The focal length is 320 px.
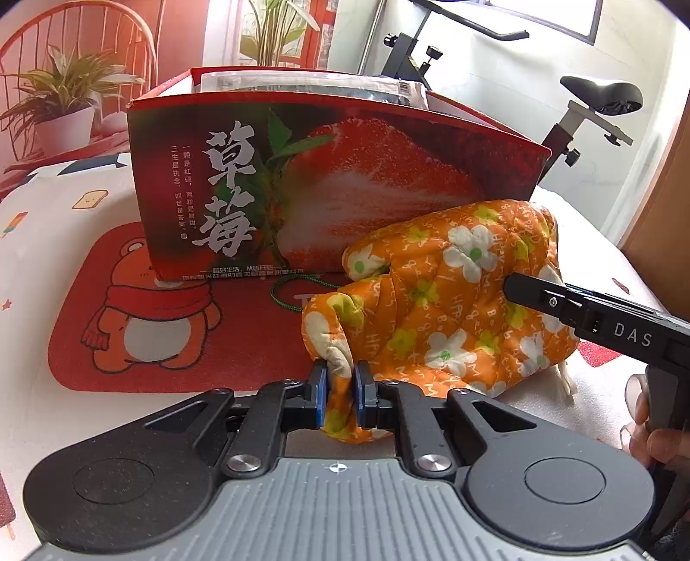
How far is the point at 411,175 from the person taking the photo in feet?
0.66

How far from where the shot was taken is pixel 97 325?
17.5 cm

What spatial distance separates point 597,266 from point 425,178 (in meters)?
0.35

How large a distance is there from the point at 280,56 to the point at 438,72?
734 millimetres

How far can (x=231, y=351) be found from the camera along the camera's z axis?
0.18m

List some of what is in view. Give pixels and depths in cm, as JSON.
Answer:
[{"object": "red bear mat", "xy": [142, 311], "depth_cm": 19.2}, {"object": "box", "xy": [328, 186], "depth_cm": 19.4}, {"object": "plastic-wrapped packet", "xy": [311, 84], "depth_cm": 29.1}, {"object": "quilt", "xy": [449, 302], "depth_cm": 18.1}]

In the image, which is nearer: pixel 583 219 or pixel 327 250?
pixel 327 250

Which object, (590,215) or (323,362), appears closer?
(323,362)

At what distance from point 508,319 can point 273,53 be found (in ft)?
2.73

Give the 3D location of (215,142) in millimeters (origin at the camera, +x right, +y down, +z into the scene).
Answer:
(-68, -83, 156)

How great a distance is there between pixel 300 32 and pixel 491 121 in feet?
2.26

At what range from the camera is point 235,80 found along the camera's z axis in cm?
28.0

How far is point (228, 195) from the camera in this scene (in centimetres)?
18.1

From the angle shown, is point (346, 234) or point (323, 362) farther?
point (346, 234)

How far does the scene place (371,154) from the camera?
0.607 ft

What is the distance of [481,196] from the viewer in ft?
0.75

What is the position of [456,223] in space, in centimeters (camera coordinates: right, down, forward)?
(7.4, -4.3, 19.0)

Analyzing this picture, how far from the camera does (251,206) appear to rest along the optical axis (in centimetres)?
19.0
